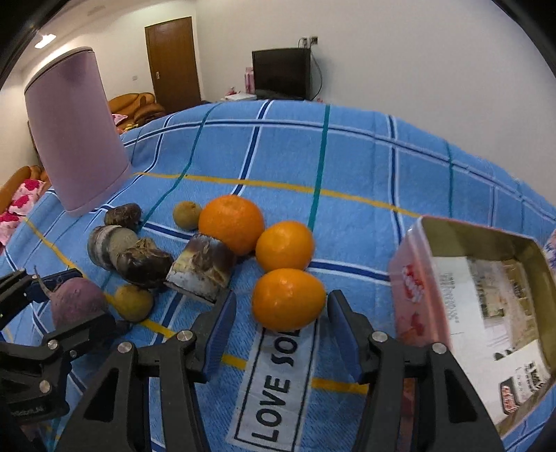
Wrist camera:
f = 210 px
What depth does the camera see the spot at pixel [172, 196] at? Use a full sentence. Answer: The distance between the camera and the spot at pixel [172, 196] comes out to 8.0 in.
please estimate depth for the spot at pixel [109, 163]
Use a full sentence. Answer: The distance between the lens and the spot at pixel [109, 163] is 8.3 in.
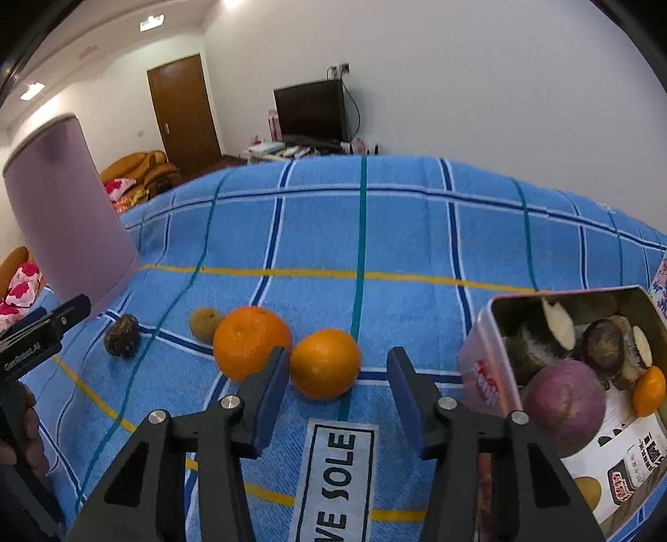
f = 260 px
What depth does the camera see the spot at pixel [376, 357] at? Use a full sentence. Answer: The distance between the camera and the spot at pixel [376, 357] comes out to 5.9 in.
please estimate depth for the spot at pixel [535, 193]
Use a full sentence. Answer: The distance between the lens and the spot at pixel [535, 193] is 7.2 in.
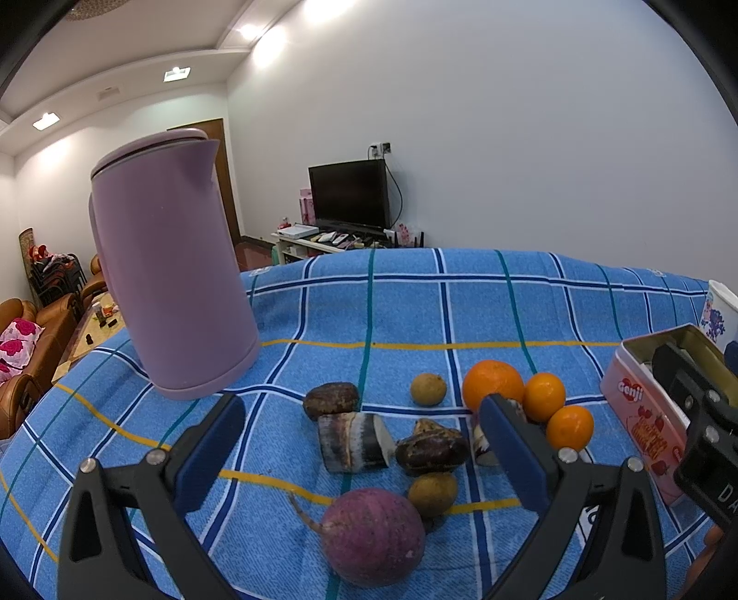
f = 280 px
What depth does the camera see the spot at pixel [415, 100] at? Use a full sentence. Answer: The distance between the camera and the spot at pixel [415, 100] comes out to 49.3 in.
please estimate depth for the spot at pixel [192, 237]
Use a full sentence. Answer: The distance between the lens and the spot at pixel [192, 237] is 7.4 in.
